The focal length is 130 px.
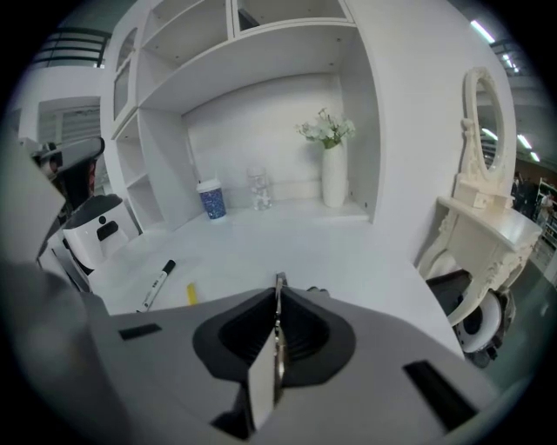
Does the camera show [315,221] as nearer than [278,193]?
Yes

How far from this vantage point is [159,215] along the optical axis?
1.904 ft

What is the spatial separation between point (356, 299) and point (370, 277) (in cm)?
4.7

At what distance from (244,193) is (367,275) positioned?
0.528 meters

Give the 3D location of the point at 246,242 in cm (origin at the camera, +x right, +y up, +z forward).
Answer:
(-8.1, -4.4, 30.7)

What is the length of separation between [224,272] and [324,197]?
1.160 ft

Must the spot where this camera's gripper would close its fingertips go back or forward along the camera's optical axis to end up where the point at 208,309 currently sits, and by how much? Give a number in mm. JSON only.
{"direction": "back", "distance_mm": 44}

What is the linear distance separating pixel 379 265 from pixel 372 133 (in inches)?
11.21

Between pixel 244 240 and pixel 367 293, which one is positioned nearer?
pixel 367 293

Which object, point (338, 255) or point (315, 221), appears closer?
point (338, 255)

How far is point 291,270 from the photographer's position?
0.690ft

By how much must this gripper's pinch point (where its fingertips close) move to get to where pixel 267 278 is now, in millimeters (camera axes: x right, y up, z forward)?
(-14, -36, 95)

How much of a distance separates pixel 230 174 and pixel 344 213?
1.605 ft

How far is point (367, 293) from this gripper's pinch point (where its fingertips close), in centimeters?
14.0

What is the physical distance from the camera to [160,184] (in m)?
0.380

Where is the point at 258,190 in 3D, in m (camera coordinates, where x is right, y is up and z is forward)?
(-0.074, 0.109, 0.421)

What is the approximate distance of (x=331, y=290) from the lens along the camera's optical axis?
16.5 centimetres

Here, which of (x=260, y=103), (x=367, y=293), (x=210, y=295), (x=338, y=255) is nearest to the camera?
(x=367, y=293)

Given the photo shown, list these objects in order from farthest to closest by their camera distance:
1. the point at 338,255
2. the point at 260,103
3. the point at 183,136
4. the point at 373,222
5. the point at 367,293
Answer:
the point at 183,136
the point at 260,103
the point at 373,222
the point at 338,255
the point at 367,293

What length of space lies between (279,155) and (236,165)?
19.4 cm

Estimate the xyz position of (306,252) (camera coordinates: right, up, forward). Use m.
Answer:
(0.050, -0.055, 0.245)

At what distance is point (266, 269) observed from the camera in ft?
0.716

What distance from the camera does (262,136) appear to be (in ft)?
1.487

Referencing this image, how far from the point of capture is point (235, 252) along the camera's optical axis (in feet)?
0.897

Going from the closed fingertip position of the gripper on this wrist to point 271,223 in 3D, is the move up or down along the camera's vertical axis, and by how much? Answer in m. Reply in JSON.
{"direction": "up", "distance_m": 0.053}

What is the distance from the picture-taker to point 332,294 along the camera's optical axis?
159mm

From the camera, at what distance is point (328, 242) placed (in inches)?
10.40
